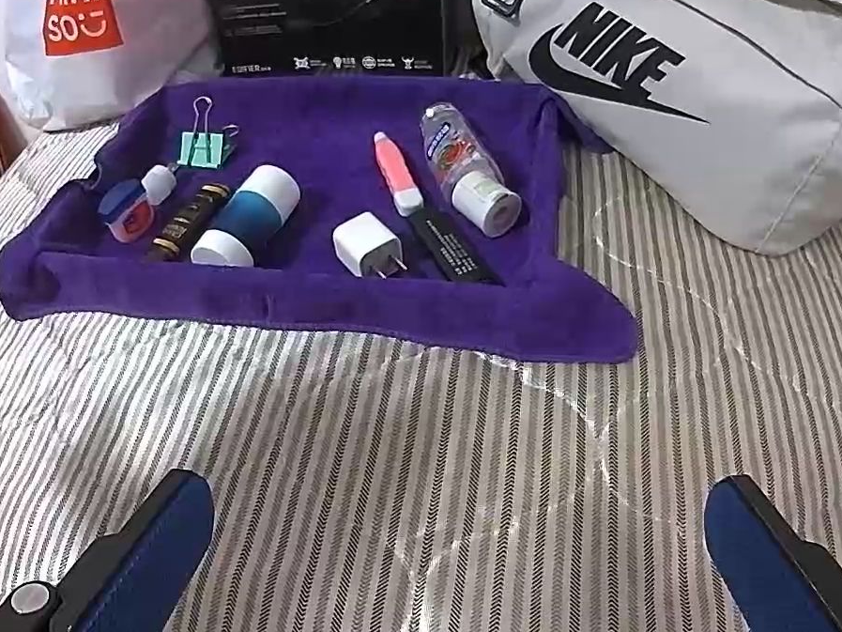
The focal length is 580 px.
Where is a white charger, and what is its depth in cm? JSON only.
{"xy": [367, 250], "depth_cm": 30.2}
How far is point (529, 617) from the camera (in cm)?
21.0
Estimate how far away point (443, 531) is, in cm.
23.6
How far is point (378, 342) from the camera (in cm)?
30.0
